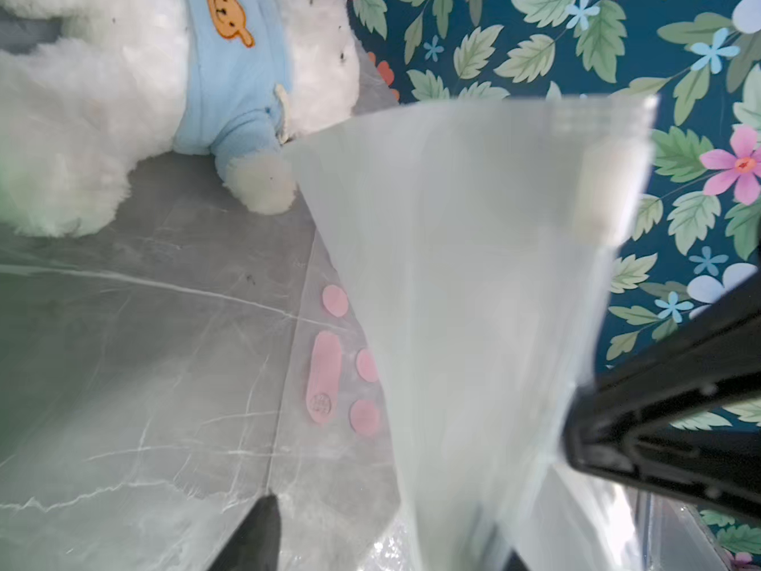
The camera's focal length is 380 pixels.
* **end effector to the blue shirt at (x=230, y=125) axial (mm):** 222
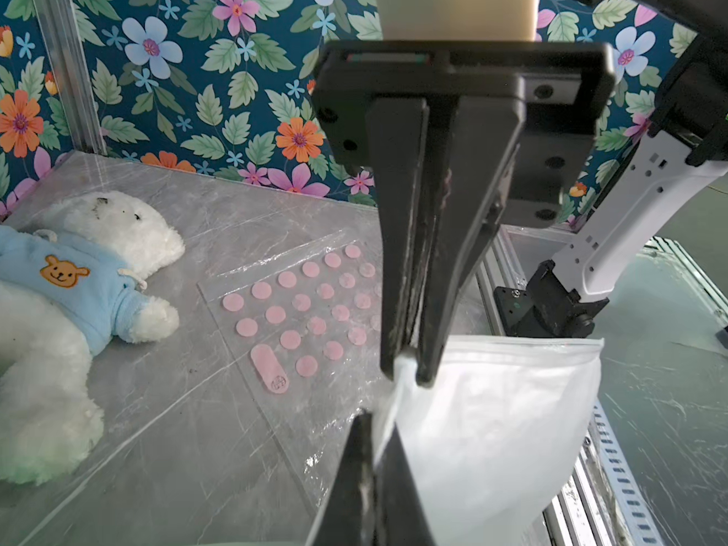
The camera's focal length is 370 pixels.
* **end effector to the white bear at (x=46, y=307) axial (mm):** 219
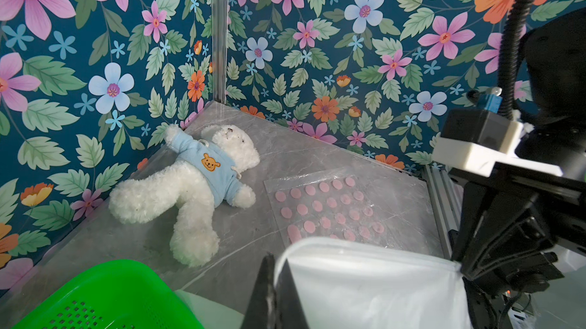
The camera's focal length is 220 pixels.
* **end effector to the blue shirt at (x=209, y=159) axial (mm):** 321
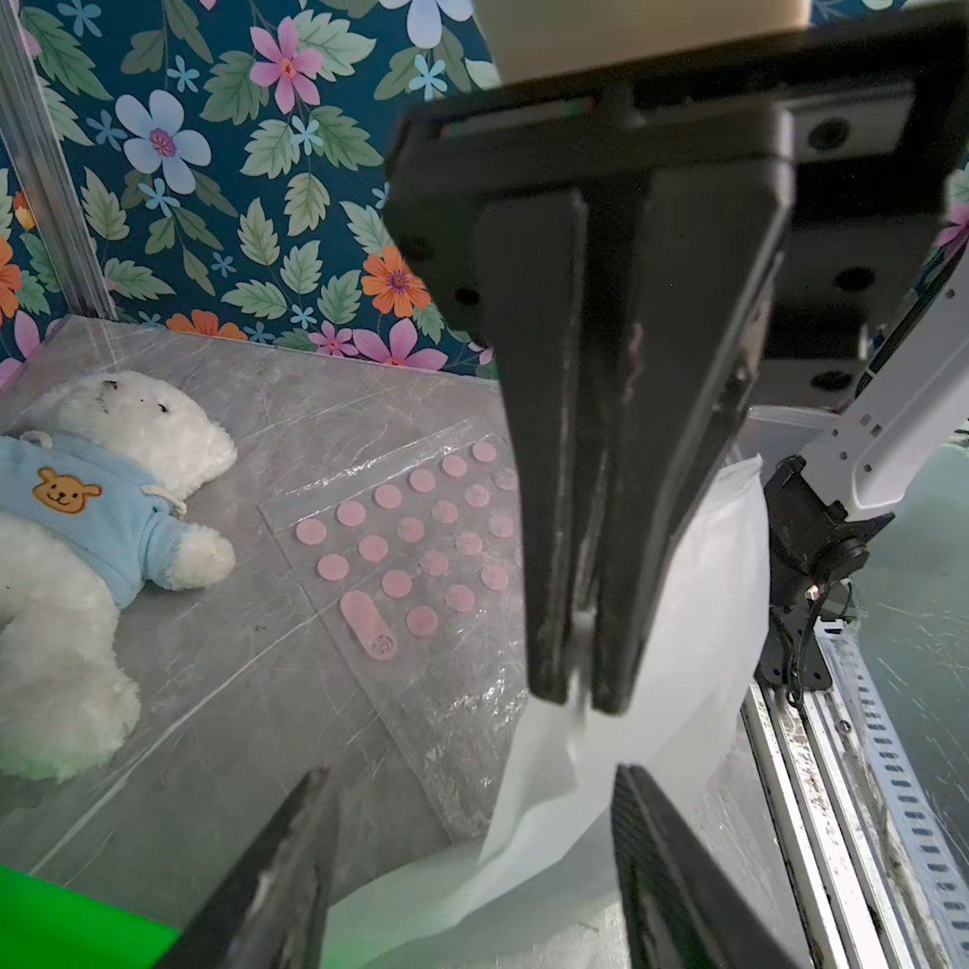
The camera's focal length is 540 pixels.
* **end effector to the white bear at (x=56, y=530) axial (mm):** 249
